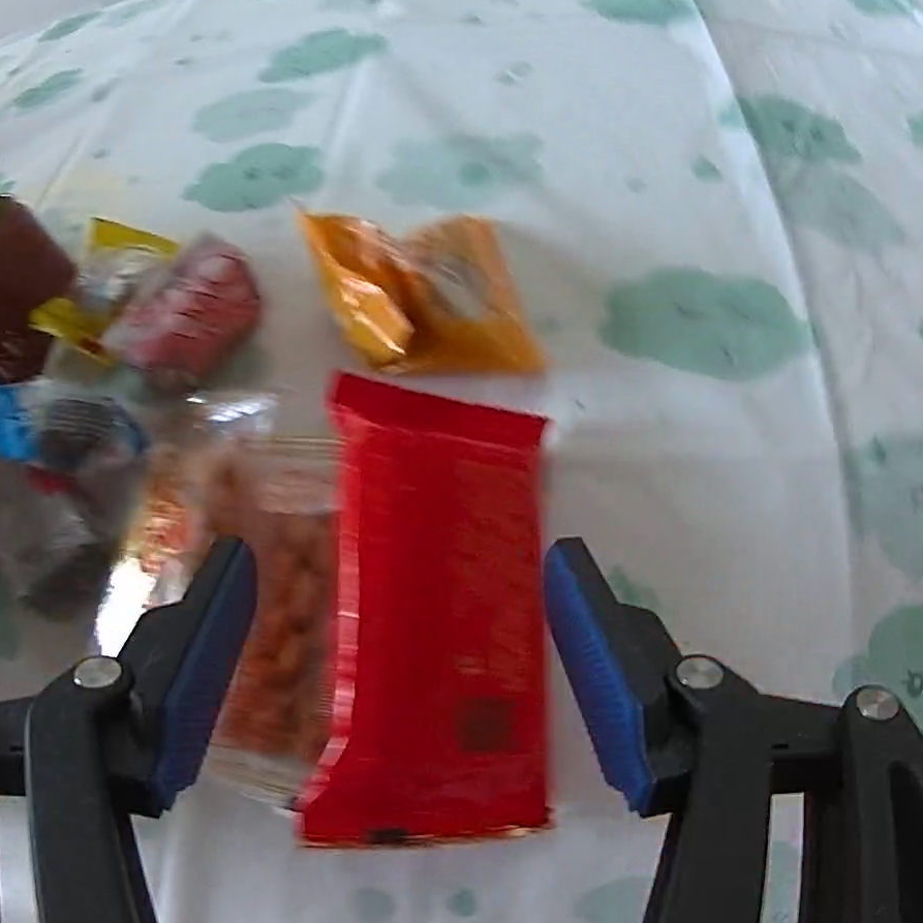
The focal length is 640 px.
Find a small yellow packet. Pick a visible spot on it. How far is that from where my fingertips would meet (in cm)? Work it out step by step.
Where the fingertips would meet: at (401, 554), depth ≈ 12.9 cm
Small yellow packet: at (434, 302), depth ≈ 18.0 cm
Ahead = object depth - fingertip depth = 18.0 - 12.9 = 5.1 cm
Right of the fingertips ≈ 1.0 cm
Down from the fingertips ≈ -5.8 cm
Straight-line distance = √(ahead² + right² + down²) = √(5.1² + 1.0² + (-5.8)²) = 7.8 cm
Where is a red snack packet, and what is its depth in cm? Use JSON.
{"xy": [439, 619], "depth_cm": 13.3}
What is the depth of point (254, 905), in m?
0.125
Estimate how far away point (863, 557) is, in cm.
13.8
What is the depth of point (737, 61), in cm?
25.0
